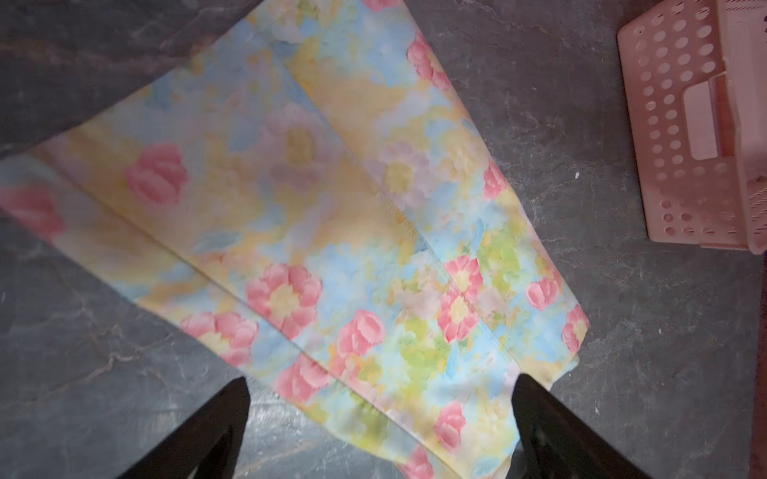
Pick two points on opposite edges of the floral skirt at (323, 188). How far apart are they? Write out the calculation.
Actual size ≈ 39.3 cm
Edge pixels: (158, 79), (578, 356)
Size in pixels = √((578 - 158)² + (356 - 79)²) = 503 px
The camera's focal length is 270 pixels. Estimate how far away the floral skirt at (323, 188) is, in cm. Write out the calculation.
Distance from the camera = focal length × actual size / size in pixels = 270 × 39.3 / 503 = 21.1 cm
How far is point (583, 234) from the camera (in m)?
0.294
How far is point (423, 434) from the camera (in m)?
0.207
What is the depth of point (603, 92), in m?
0.302
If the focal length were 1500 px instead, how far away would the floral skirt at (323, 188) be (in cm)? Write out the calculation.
Distance from the camera = focal length × actual size / size in pixels = 1500 × 39.3 / 503 = 117.2 cm
